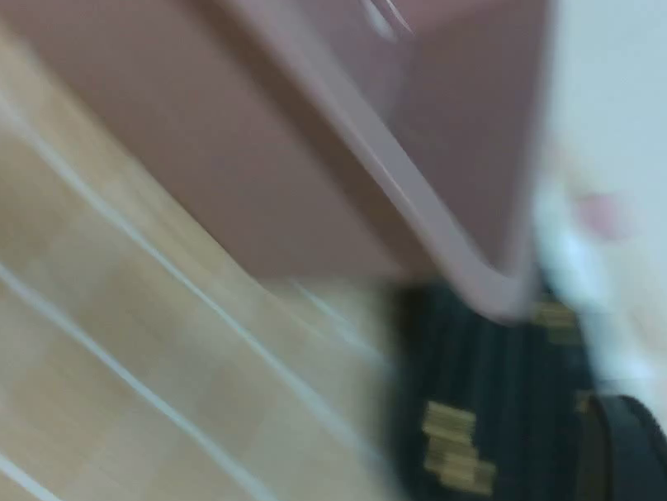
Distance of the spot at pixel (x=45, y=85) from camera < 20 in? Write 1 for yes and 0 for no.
1
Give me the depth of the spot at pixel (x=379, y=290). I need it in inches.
Approximately 13.3 in.
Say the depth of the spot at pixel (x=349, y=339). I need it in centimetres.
Approximately 30.8 cm.
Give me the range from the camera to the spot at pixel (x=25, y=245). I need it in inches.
Approximately 7.9 in.
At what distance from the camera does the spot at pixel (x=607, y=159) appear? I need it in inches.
Approximately 25.4 in.
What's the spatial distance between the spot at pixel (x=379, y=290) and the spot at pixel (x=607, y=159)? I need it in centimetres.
Approximately 39.3 cm.
